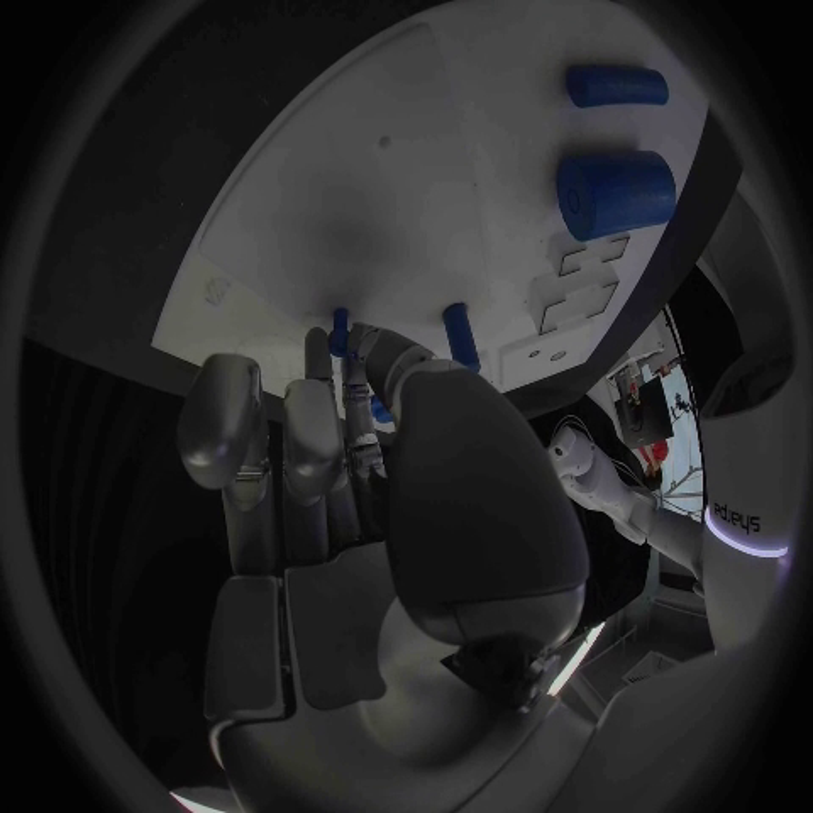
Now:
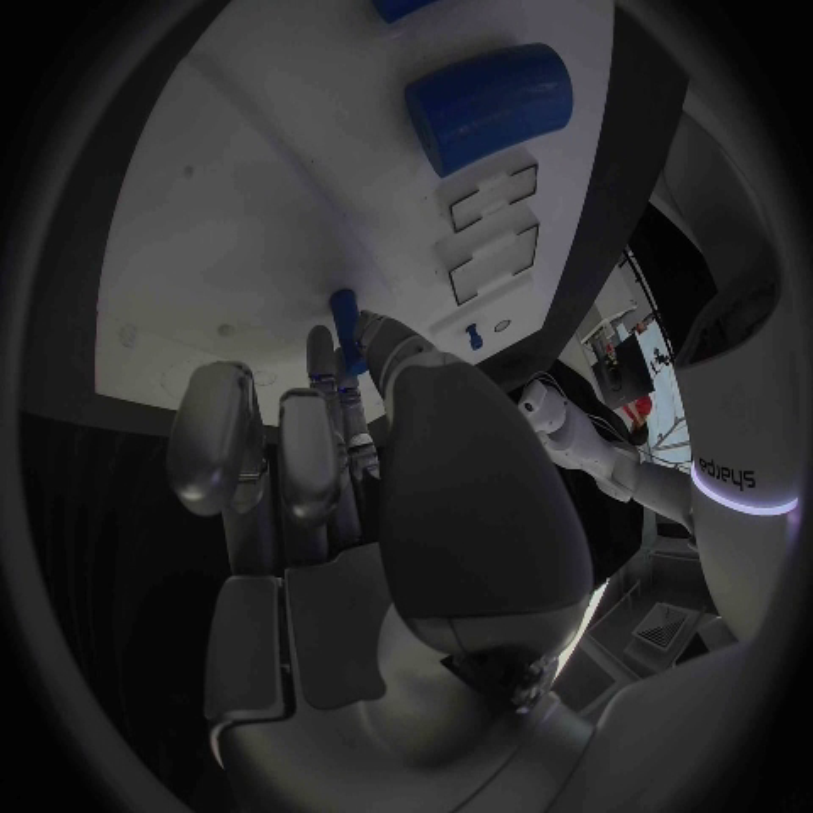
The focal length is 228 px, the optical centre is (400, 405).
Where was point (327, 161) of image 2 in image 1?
[486, 186]
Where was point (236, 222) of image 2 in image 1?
[402, 209]
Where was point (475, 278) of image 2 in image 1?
[558, 315]
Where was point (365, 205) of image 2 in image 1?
[497, 233]
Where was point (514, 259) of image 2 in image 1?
[589, 305]
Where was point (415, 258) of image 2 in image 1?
[515, 287]
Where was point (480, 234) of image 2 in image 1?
[574, 282]
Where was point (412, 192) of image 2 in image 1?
[535, 233]
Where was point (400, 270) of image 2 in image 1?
[500, 294]
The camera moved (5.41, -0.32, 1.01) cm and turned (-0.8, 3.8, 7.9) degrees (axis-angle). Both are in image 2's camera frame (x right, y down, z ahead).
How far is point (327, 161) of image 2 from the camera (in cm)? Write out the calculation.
Same point in image 1: (486, 186)
Lens distortion: too large to triangulate
Depth ≈ 7.3 cm
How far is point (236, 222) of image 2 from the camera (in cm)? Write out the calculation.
Same point in image 1: (402, 209)
Lens distortion: too large to triangulate
Depth ≈ 6.7 cm
